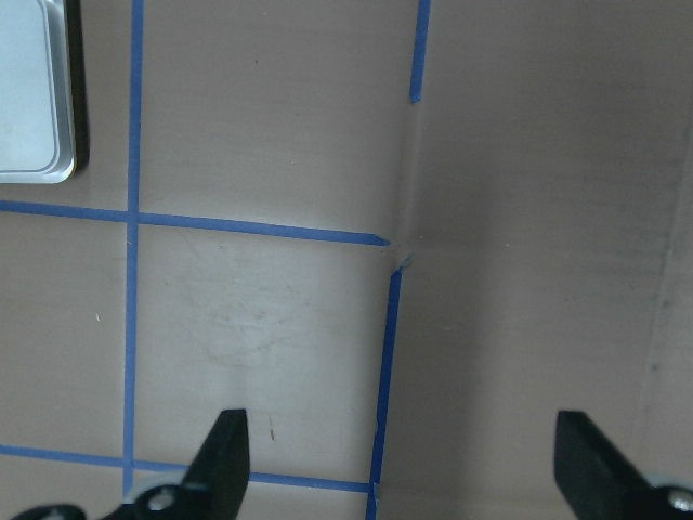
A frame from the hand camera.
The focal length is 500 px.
the spot at pixel (x=442, y=213) z-depth: 443 millimeters
the spot at pixel (x=158, y=341) depth (from camera): 463 millimeters
depth of the spot at pixel (x=454, y=385): 465 millimeters
camera depth of the spot at pixel (x=620, y=503): 109 millimeters
camera range to the spot at pixel (x=213, y=44): 424 millimeters
